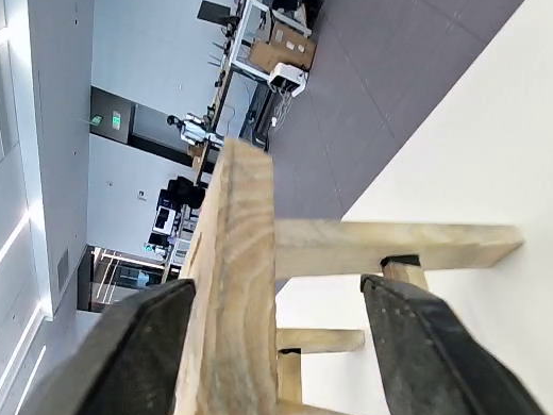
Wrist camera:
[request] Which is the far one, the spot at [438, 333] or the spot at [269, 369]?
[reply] the spot at [269, 369]
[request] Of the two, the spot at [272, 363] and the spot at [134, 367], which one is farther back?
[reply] the spot at [272, 363]
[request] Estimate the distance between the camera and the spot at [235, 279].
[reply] about 10.3 cm
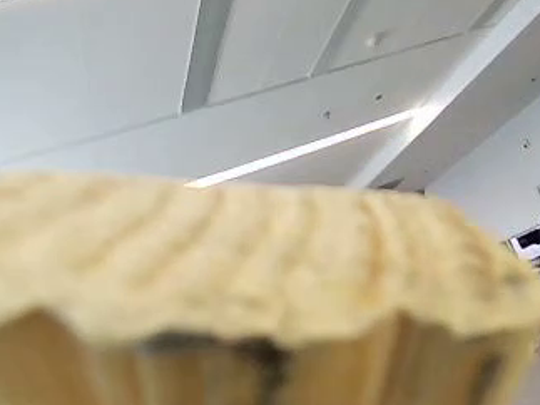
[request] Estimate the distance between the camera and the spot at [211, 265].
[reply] about 5.1 cm
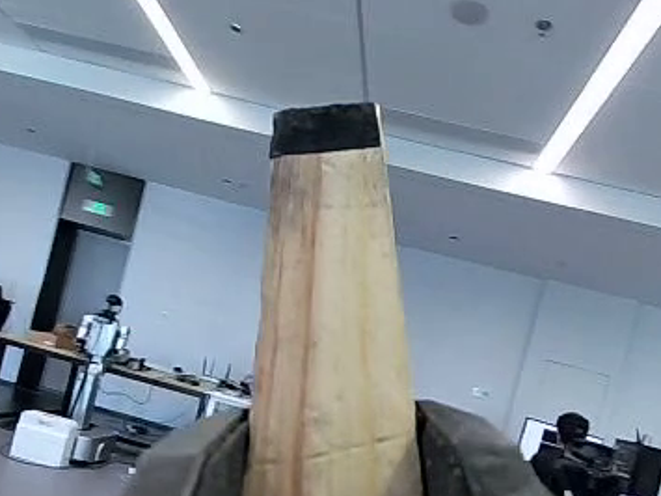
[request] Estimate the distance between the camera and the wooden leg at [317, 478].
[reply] about 7.8 cm
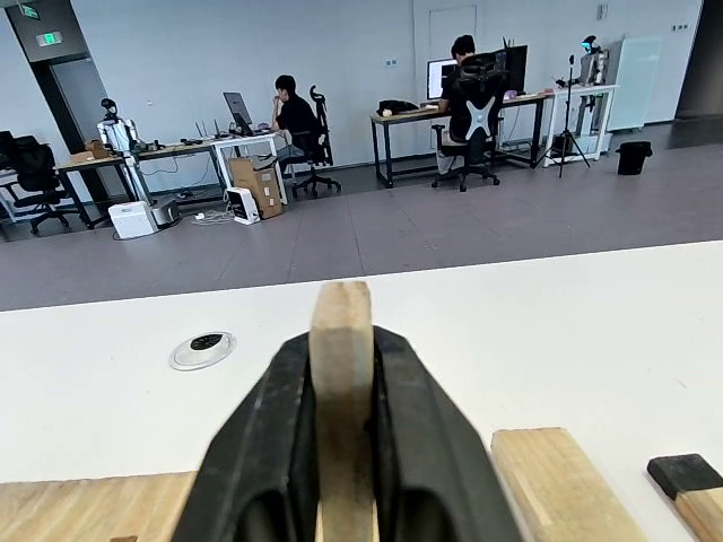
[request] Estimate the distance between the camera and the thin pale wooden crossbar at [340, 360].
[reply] about 6.8 cm
